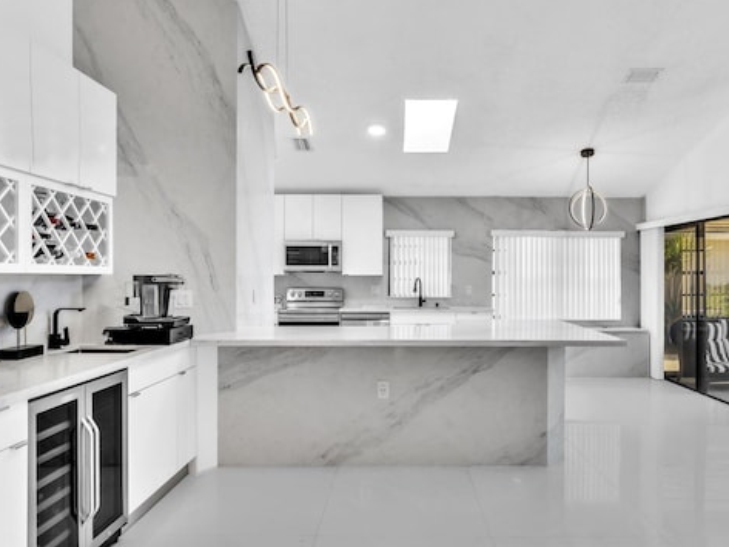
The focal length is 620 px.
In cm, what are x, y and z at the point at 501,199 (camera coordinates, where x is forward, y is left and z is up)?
(792, -178, 95)

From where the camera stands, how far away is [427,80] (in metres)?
5.33

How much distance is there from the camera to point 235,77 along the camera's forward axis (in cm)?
445

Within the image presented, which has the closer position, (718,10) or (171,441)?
(171,441)

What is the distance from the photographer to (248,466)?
4124mm

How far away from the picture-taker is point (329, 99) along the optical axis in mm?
5628

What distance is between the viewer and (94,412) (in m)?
2.74

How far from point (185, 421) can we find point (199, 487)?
0.40m

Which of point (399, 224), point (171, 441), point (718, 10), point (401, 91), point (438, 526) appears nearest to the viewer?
point (438, 526)

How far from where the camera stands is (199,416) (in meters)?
4.06

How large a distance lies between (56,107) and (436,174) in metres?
4.81

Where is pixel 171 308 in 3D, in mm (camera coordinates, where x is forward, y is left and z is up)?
(4073, 1245, -232)

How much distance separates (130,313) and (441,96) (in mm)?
3275

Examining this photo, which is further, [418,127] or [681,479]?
[418,127]

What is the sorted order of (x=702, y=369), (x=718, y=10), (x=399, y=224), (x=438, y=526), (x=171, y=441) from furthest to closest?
(x=399, y=224) → (x=702, y=369) → (x=718, y=10) → (x=171, y=441) → (x=438, y=526)

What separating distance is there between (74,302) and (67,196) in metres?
0.79

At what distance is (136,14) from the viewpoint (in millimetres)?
3975

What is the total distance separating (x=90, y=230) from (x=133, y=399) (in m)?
0.98

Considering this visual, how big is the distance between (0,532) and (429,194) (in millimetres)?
6400

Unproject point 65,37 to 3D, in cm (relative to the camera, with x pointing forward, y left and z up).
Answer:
(349, 162, 128)

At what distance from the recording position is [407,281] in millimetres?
7880

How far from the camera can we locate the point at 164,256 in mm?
4047

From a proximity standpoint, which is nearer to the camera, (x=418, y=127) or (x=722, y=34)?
(x=722, y=34)
